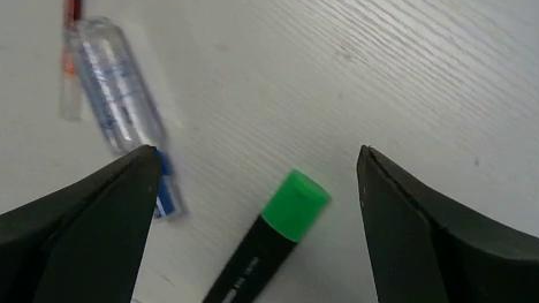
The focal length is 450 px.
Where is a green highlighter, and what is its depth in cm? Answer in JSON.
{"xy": [301, 198], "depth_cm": 25.2}
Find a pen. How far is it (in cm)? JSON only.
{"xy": [70, 103], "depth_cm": 30.6}
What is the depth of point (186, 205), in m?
0.284
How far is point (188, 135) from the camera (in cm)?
28.4
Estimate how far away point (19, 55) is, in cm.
31.8
